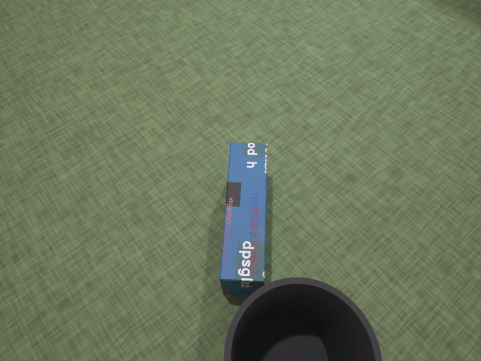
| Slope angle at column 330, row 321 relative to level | 88 deg |
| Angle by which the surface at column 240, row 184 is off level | 0 deg |
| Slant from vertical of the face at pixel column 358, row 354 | 2 deg |
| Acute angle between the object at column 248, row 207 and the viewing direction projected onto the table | 3 deg |
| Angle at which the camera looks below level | 61 deg |
